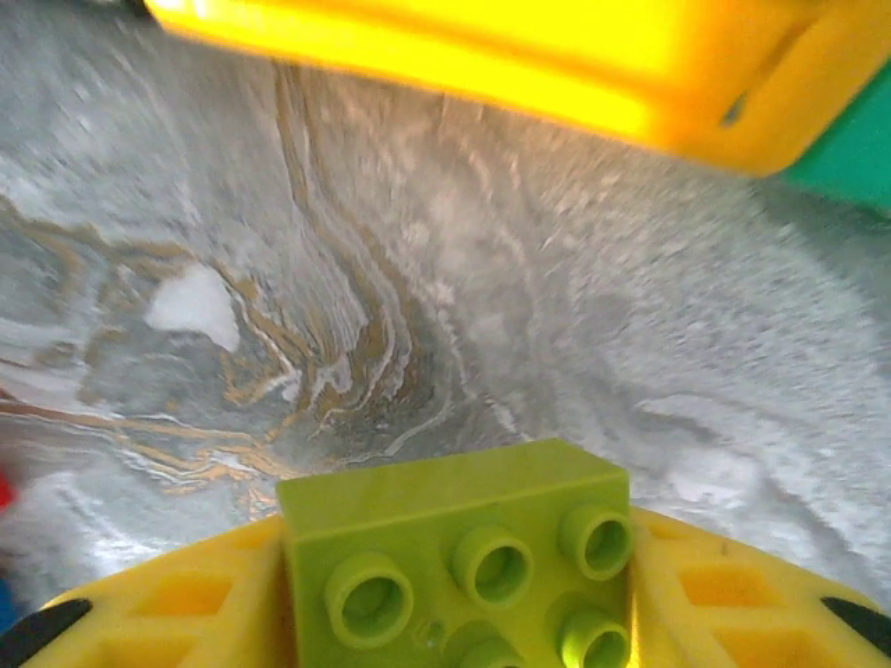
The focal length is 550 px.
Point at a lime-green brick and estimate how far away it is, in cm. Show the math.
Location: (478, 560)
Endpoints: (286, 553), (629, 553)
Size in pixels = 629 - 286 = 343 px
Real size ≈ 4.6 cm
Depth = focal length * real size / size in pixels = 550 * 4.6 / 343 = 7.4 cm
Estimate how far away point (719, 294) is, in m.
0.135
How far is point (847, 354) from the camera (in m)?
0.138
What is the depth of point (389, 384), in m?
0.130
